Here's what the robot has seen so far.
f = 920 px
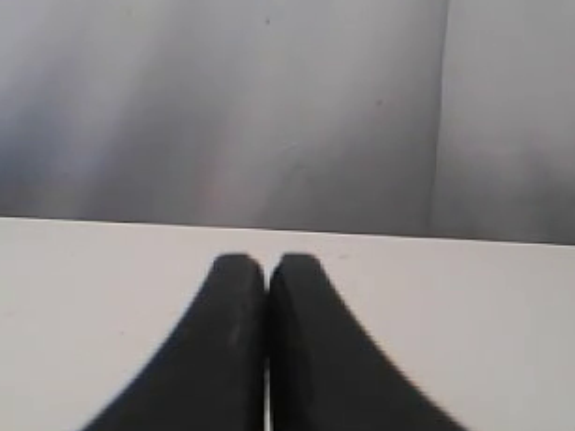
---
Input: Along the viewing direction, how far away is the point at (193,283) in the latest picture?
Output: 666 mm
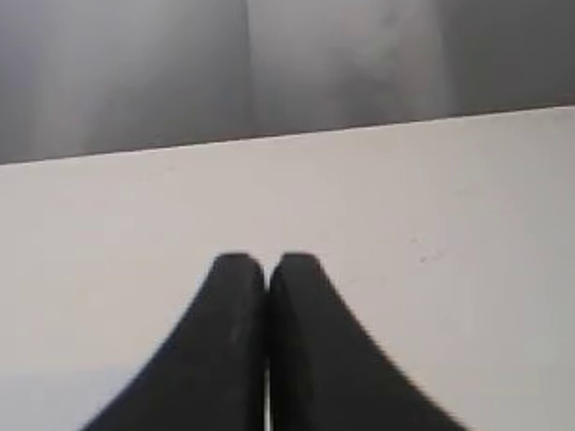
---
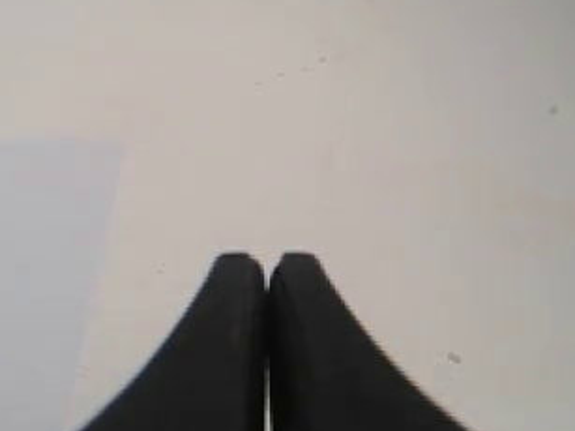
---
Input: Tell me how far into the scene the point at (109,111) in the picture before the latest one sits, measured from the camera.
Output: 823 mm
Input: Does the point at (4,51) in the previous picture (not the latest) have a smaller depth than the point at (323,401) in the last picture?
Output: no
